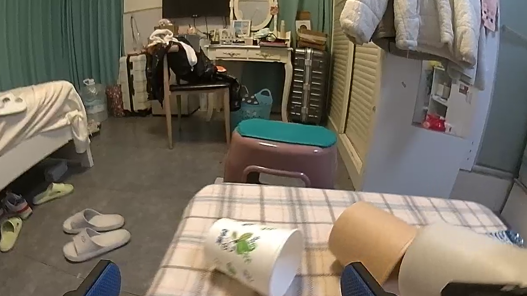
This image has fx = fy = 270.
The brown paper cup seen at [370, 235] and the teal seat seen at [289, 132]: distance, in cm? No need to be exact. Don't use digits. sixty-one centimetres
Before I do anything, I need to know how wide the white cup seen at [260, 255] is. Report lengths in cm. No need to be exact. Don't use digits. six centimetres
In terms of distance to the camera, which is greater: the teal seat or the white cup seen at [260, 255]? the teal seat
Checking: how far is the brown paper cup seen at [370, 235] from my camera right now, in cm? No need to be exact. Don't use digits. twenty-three centimetres
